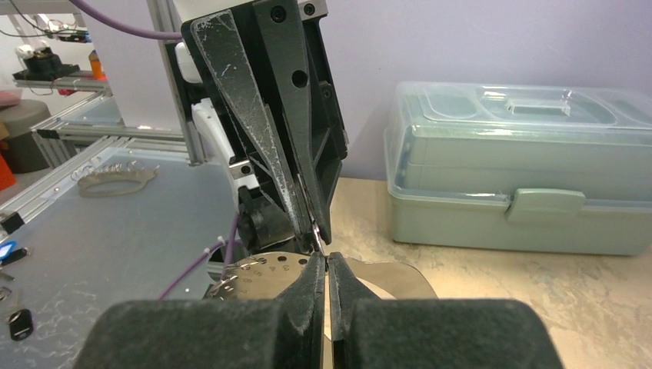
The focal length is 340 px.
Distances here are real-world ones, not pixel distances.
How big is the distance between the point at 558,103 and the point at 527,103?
0.153 feet

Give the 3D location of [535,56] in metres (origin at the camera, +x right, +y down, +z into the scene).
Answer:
(0.343, -0.224, 0.558)

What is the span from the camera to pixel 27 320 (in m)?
0.427

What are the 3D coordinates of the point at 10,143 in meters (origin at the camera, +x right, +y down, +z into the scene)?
(-1.826, -0.259, 1.874)

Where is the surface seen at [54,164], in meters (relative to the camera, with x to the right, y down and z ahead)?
(-0.877, -0.077, 1.043)

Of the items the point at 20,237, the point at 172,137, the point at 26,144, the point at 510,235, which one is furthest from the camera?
the point at 26,144

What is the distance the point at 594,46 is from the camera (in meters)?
0.536

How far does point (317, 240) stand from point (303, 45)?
0.311ft

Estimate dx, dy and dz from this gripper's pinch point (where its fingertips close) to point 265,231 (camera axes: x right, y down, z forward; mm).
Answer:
(-78, 25, 255)

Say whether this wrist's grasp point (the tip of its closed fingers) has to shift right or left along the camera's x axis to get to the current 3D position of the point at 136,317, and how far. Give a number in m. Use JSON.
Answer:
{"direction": "left", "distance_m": 0.018}

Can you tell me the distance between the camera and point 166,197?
646 mm

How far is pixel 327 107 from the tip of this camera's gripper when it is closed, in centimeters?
8.8

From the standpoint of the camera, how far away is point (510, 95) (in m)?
0.522

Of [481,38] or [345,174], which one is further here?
[345,174]

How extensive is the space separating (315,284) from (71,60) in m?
1.651

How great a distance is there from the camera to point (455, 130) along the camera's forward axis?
0.434m

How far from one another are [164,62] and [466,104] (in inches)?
21.14

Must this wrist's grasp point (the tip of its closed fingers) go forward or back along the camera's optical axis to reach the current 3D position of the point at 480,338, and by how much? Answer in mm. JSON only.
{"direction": "back", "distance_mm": 116}

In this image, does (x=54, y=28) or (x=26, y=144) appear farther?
(x=26, y=144)

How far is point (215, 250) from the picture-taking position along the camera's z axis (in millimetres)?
530

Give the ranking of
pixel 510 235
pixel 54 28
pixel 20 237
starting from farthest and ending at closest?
pixel 54 28, pixel 20 237, pixel 510 235

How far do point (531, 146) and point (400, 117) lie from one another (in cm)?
17.6

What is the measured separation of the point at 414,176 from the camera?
1.549 feet

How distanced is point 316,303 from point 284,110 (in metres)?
0.105

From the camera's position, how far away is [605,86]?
1.864ft

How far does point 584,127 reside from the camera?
0.432 m

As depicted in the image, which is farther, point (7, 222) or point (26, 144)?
point (26, 144)
